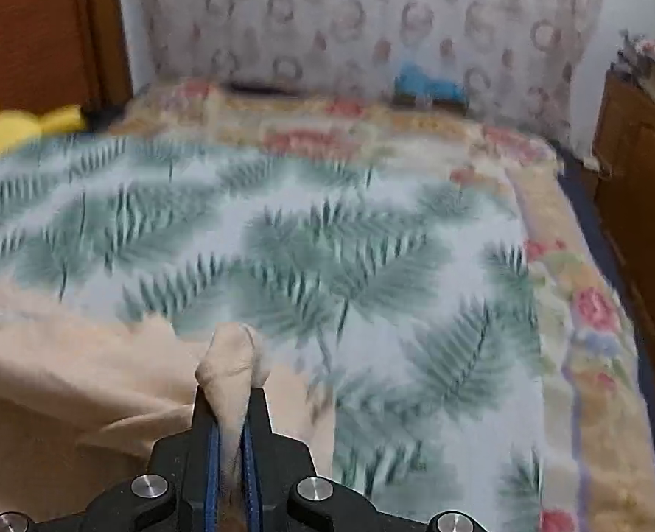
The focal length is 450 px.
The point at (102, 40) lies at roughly 1.279 meters from the camera.
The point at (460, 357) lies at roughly 0.286 meters from the camera.
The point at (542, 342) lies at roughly 0.666 meters from the camera.
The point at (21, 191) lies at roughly 0.431 meters from the camera.
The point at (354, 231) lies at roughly 0.391 meters from the camera.
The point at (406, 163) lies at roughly 1.166 meters from the camera.
